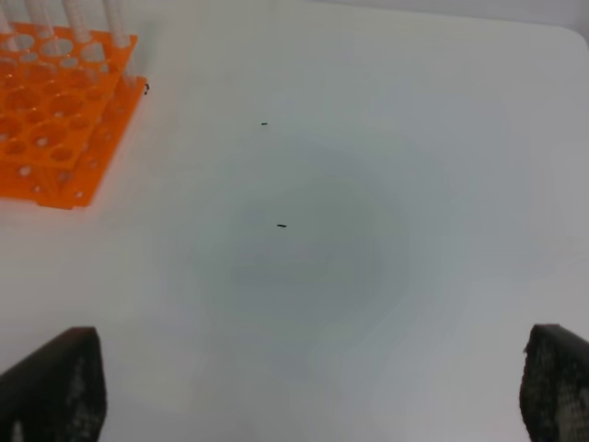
Question: How far does the camera sit from the point at <357, 129> (inches)? Round it. Format: JSON
Answer: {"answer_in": 21}

Question: The point at <50, 320> or the point at <509, 108>: which one is farther away from the camera? Format: JSON
Answer: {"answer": "point at <509, 108>"}

Question: Let me know the depth of the rack. Use inches. Round it. Format: JSON
Answer: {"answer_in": 18}

